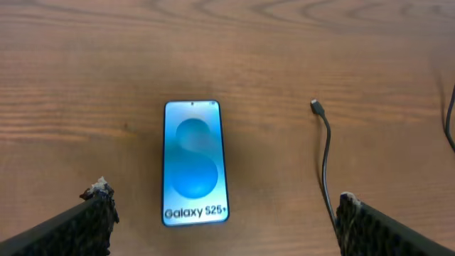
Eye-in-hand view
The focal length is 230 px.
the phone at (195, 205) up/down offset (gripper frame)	down by 122 mm
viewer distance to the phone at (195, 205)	262 mm
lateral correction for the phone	left
